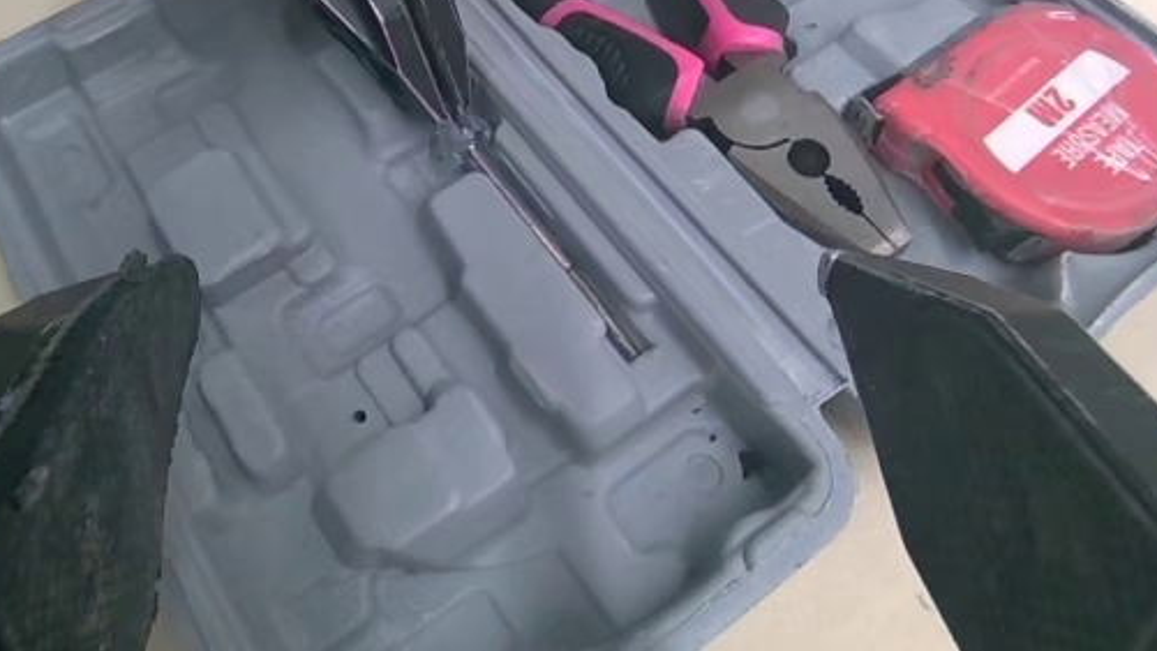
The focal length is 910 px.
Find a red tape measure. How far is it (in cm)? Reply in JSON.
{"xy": [1042, 130], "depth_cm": 19.2}
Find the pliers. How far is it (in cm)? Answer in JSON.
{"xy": [710, 75], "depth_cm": 21.7}
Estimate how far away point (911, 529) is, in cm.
8.3
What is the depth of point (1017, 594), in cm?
6.7
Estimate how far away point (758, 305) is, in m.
0.18
